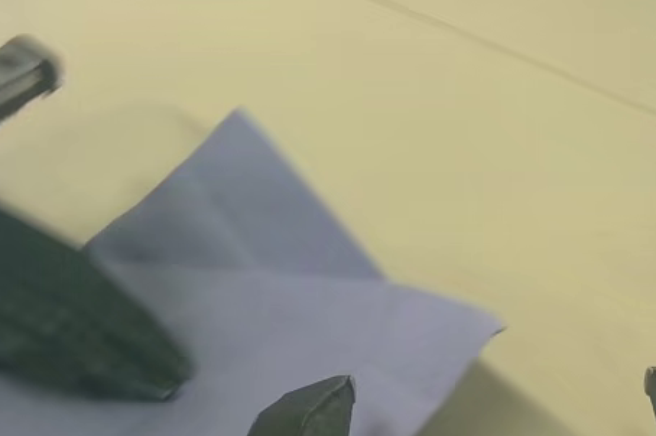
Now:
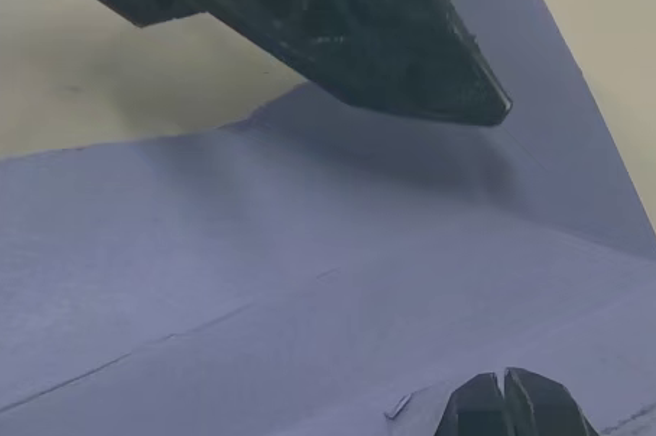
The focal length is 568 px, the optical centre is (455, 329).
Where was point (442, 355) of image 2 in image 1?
[239, 407]
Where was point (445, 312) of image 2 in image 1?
[240, 374]
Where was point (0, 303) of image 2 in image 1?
out of view
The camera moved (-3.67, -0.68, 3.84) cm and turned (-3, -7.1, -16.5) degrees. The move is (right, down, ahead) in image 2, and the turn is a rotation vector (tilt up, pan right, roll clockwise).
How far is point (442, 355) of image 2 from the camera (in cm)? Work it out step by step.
Same point in image 1: (239, 407)
Lens distortion: small
Without the rotation = (239, 407) rotated by (3, 7.1, 16.5) degrees = (308, 323)
Disparity in x = 308 − 442 = -134 px
Pixels from centre = 308 − 455 = -147 px
Depth = (focal length × move right − pixels from centre × move ahead) ÷ disparity = (568 × (-3.67) − (-147) × 3.84) ÷ (-134) = (-2084.56 − (-564.48)) ÷ (-134) = -1520.08 ÷ (-134) = 11.3 cm
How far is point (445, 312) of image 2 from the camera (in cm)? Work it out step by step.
Same point in image 1: (240, 374)
Lens distortion: small
Without the rotation = (240, 374) rotated by (3, 7.1, 16.5) degrees = (317, 293)
Disparity in x = 317 − 445 = -128 px
Pixels from centre = 317 − 455 = -138 px
Depth = (focal length × move right − pixels from centre × move ahead) ÷ disparity = (568 × (-3.67) − (-138) × 3.84) ÷ (-128) = (-2084.56 − (-529.92)) ÷ (-128) = -1554.64 ÷ (-128) = 12.1 cm
